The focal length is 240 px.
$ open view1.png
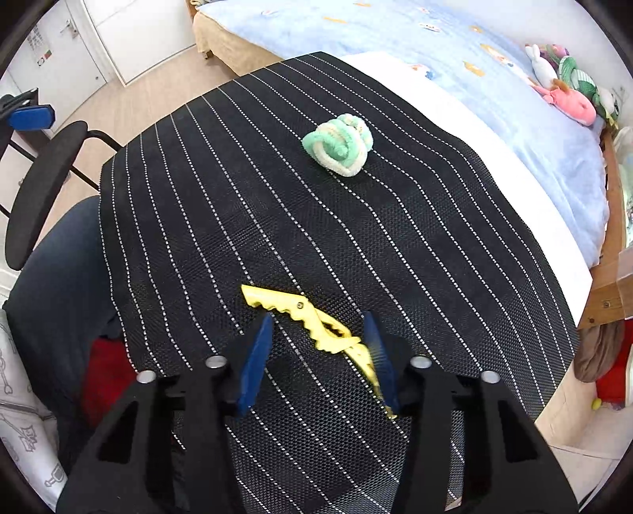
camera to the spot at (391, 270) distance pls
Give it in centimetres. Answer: 13.4 centimeters
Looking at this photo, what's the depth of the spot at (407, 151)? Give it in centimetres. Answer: 16.3 centimeters
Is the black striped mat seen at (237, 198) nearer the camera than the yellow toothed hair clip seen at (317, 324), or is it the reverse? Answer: the yellow toothed hair clip
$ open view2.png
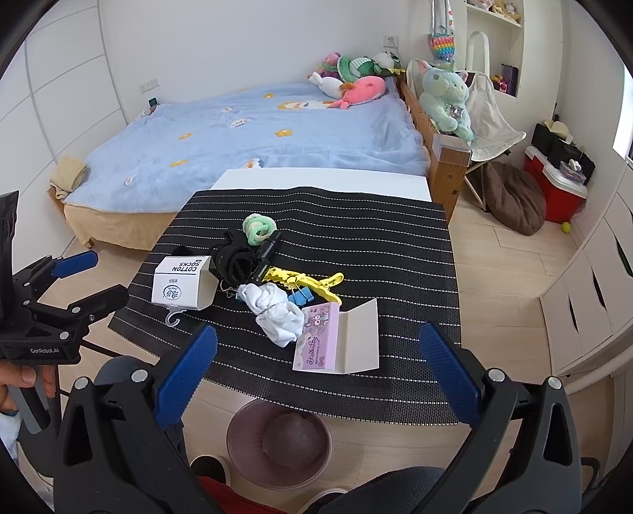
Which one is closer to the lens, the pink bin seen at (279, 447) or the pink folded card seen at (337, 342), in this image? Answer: the pink folded card
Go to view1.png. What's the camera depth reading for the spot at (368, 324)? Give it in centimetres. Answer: 10.9 centimeters
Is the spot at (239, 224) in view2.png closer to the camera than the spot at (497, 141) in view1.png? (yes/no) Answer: no
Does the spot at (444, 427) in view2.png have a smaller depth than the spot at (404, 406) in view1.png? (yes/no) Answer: no
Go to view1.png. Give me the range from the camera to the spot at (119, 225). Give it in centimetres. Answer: 14.8 centimeters
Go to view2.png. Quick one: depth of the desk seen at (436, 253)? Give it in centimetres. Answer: 27.0 centimeters
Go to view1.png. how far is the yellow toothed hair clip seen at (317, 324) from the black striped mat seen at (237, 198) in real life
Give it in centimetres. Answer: 9.5 centimeters
